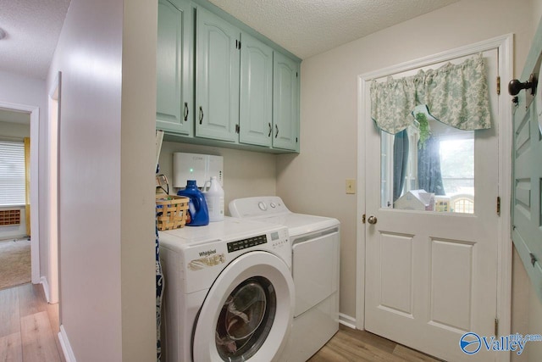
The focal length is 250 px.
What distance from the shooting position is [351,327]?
200cm

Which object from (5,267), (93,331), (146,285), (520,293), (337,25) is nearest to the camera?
(146,285)

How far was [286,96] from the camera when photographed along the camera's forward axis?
2.21 m

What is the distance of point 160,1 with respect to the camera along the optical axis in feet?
4.50

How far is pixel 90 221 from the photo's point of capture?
1.19m

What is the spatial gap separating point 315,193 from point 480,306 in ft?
4.35

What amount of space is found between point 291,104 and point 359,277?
5.24ft

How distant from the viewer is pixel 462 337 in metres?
1.56

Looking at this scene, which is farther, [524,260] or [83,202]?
[83,202]

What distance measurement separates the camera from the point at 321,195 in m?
2.22

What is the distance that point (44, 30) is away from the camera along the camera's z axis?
75.0 inches

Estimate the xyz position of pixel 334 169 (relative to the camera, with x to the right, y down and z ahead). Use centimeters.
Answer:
(55, -10, 213)

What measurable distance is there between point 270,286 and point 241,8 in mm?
1744

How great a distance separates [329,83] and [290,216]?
121 cm

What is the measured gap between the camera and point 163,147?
175 centimetres

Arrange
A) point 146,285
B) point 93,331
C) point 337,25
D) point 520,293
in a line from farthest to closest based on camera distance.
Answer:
point 337,25 → point 520,293 → point 93,331 → point 146,285

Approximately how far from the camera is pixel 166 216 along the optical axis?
128 cm

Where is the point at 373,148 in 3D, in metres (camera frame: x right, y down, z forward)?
(0.80, -0.25, 1.92)

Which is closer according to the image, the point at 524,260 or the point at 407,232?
the point at 524,260

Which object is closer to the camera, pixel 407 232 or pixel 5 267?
pixel 407 232

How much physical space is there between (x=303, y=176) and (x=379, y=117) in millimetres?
837

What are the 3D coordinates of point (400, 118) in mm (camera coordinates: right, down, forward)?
(917, -445, 1746)

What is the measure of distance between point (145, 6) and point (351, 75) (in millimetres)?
1603
